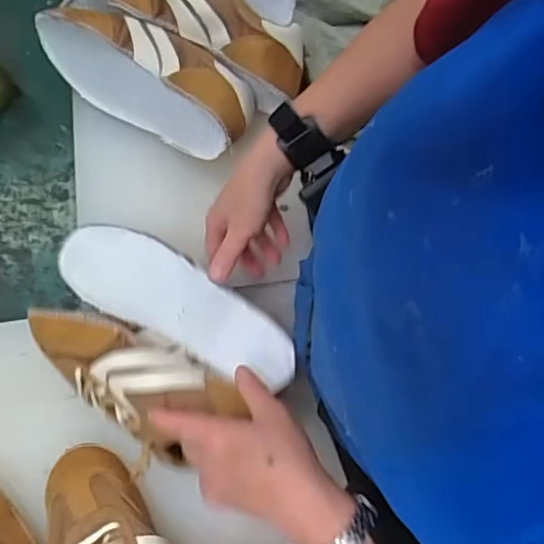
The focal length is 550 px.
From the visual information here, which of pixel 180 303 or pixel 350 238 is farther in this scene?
pixel 180 303

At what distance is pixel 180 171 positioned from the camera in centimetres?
62.8

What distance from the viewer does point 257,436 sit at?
1.202 ft

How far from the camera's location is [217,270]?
0.480 meters

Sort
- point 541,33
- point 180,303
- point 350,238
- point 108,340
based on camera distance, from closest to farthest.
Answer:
point 541,33 < point 350,238 < point 108,340 < point 180,303

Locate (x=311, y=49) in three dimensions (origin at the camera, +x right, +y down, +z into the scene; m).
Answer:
(0.053, -0.298, 0.741)

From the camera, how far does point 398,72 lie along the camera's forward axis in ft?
1.371

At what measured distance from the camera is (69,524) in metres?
0.458

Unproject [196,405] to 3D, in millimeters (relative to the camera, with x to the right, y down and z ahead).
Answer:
(-57, 101, 419)

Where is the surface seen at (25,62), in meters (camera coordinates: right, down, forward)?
(-0.314, -0.268, 0.708)

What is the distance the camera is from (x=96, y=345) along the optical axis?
0.459 meters

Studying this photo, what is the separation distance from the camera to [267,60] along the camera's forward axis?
544mm

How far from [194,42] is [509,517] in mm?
514

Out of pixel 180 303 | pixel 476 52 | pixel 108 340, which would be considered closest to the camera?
pixel 476 52

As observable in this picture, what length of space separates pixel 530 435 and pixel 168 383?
0.300m

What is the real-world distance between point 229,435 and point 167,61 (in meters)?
0.370

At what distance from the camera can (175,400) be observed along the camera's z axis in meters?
0.425

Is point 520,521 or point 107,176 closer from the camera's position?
point 520,521

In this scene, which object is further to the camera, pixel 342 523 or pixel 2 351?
pixel 2 351

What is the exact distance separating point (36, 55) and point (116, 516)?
0.565 m

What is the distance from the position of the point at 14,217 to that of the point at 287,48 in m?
0.360

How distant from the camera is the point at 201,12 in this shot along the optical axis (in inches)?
21.56

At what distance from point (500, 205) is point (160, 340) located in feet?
1.141
